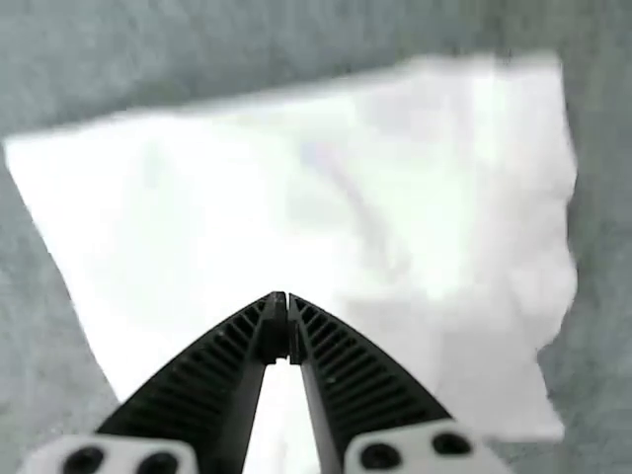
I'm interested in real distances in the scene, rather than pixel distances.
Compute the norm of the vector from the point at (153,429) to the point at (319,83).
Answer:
About 120mm
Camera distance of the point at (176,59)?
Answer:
About 153mm
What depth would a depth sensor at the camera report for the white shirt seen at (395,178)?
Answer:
About 168mm
